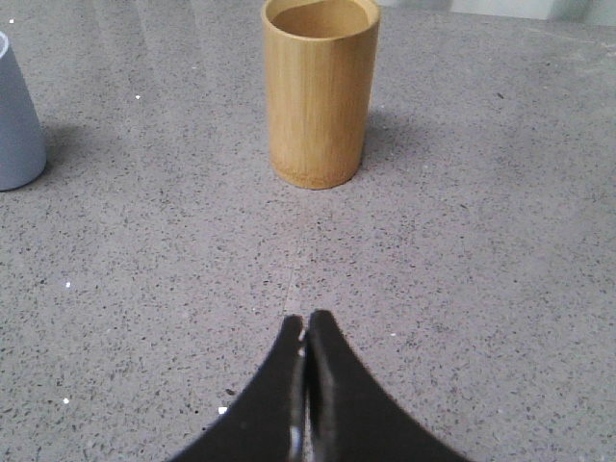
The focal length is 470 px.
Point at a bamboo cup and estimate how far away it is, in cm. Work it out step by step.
Position in the image: (320, 89)
Opposite edges: (266, 94), (370, 94)
Apparent span = 370 - 266 = 104 px
True span ≈ 7.6 cm
Depth = focal length × true span / apparent span = 470 × 7.6 / 104 = 34.3 cm
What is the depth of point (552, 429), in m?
0.26
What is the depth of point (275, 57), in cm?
30.3
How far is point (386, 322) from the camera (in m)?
0.31
